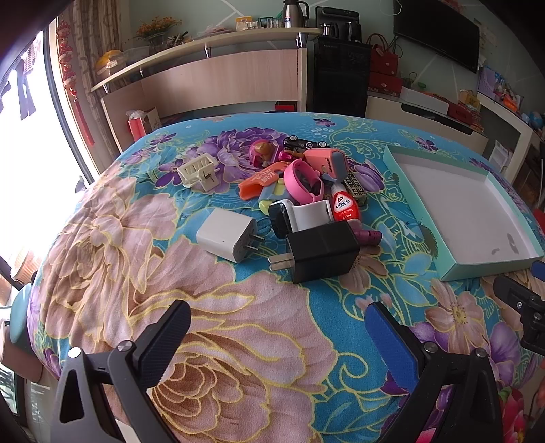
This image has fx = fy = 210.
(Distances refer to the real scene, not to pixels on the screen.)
Distance, the spot at pixel (349, 189) to the spot at pixel (219, 81)? Tell me briefly.
Just about 144.3 cm.
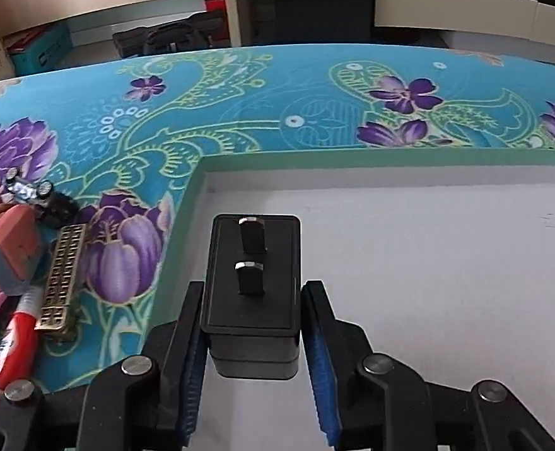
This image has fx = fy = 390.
Distance, the spot at pixel (52, 200) to the spot at pixel (221, 417)? Tell me briefly.
Just about 17.8 cm.
